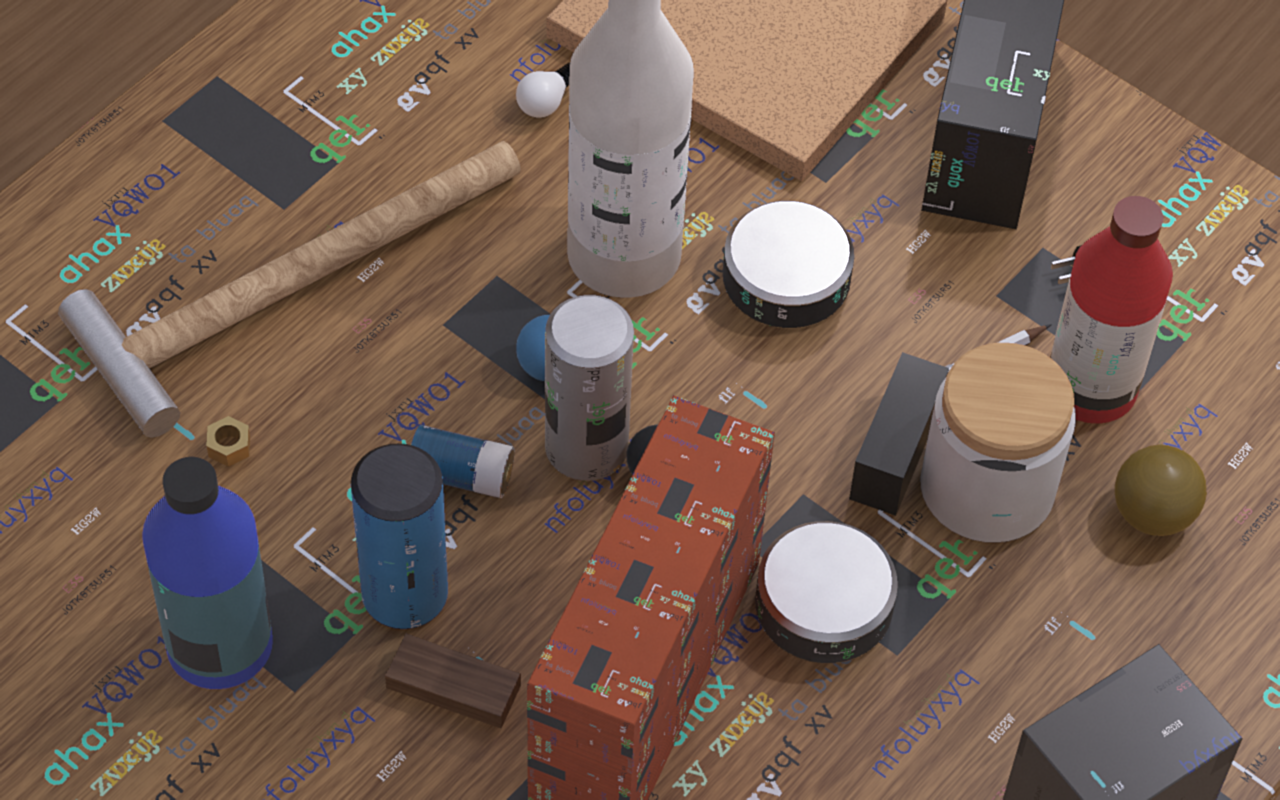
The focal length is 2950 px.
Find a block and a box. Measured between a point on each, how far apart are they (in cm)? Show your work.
Block: at (453, 680), depth ≈ 176.3 cm
Box: at (992, 110), depth ≈ 191.6 cm
Gap across the image ≈ 49.2 cm
Depth gap = 191.6 − 176.3 = 15.3 cm
Straight-line distance = √(gap across the image² + depth gap²) = √(49.2² + 15.3²) = 51.5 cm
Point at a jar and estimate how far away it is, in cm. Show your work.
Pixel: (998, 442)
Opposite edges: (979, 540), (1018, 344)
Apparent size = √((1018 − 979)² + (540 − 344)²) = 200 px
Physical size ≈ 12.8 cm
Distance = focal length × physical size / apparent size = 2950 × 12.8 / 200 = 188.8 cm
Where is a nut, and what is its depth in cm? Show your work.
Pixel: (224, 431)
Opposite edges: (228, 416), (228, 466)
Apparent size = 466 − 416 = 50 px
Physical size ≈ 3.3 cm
Distance = focal length × physical size / apparent size = 2950 × 3.3 / 50 = 194.7 cm
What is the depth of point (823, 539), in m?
1.803
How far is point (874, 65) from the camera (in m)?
2.033
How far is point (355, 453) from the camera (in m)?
1.870
